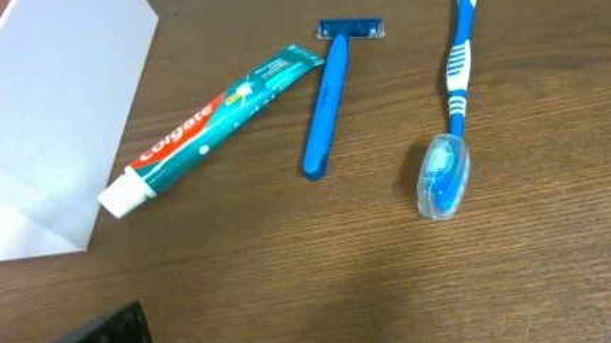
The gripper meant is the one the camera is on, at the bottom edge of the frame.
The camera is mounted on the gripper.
Query: What's the z-distance of the box at pixel (x=38, y=17) from the camera? Use inches. Answer in a sentence.
Result: I'd say 9.0 inches.
Query: Lateral offset, tool tip to the box at pixel (x=38, y=17)? Use inches. Tell me briefly.
Result: For the box at pixel (x=38, y=17): 6.6 inches to the left.
Query: From the fingertips, how far forward (along the gripper axis) is the blue plastic razor at pixel (x=340, y=30)? Use inches. Tell me briefly.
Result: Looks like 9.0 inches.
Query: Is the blue-and-white toothbrush at pixel (x=441, y=179) less than 3.1 inches from where the fingers end?
Result: no
Query: For a straight-on approach to the blue plastic razor at pixel (x=340, y=30), what lateral and vertical repositioning does the gripper need first? Use inches. Answer in a sentence.
Result: Shift it 0.8 inches to the left and 0.9 inches up.
